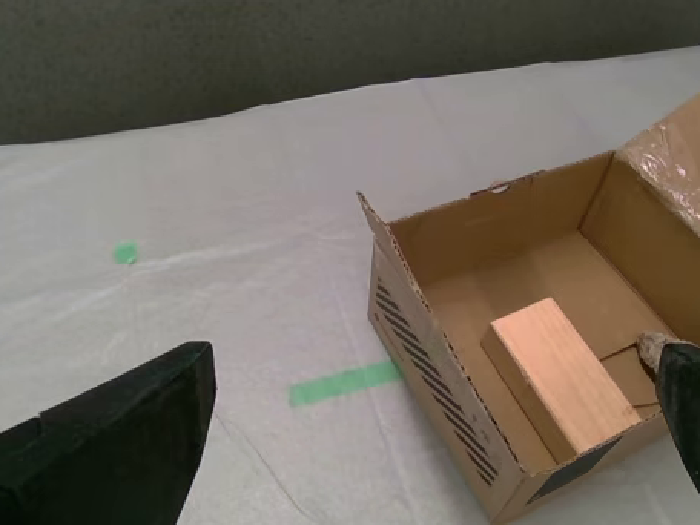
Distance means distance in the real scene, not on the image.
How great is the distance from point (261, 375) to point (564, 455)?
233 mm

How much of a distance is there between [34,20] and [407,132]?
50.6cm

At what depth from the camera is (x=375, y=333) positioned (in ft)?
1.657

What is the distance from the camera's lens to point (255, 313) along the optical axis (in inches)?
20.25

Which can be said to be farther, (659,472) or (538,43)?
(538,43)

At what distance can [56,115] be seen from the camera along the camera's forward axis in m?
0.887

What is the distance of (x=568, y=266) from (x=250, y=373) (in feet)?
0.974

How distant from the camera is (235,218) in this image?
1.904 feet

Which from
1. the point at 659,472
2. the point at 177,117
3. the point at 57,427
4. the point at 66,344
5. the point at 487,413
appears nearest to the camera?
the point at 57,427

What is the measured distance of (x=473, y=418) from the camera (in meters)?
0.361

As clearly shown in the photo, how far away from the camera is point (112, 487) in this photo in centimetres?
7.5

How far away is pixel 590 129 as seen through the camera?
68.6cm

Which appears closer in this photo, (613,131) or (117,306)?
(117,306)

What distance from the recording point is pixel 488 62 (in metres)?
1.005

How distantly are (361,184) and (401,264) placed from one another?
10.81 inches

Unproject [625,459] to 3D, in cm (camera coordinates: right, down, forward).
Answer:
(20.5, 14.6, 43.5)

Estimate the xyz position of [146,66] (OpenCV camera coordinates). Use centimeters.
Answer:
(-28.7, -27.7, 86.8)

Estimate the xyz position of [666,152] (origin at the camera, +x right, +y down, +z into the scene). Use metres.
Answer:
(0.249, -0.086, 0.461)

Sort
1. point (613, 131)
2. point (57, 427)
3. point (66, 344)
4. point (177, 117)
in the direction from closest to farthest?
point (57, 427) → point (66, 344) → point (613, 131) → point (177, 117)

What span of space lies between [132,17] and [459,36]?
0.486 metres

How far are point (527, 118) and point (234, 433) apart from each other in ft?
1.577

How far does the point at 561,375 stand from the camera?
433 millimetres

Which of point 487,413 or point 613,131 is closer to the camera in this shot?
point 487,413
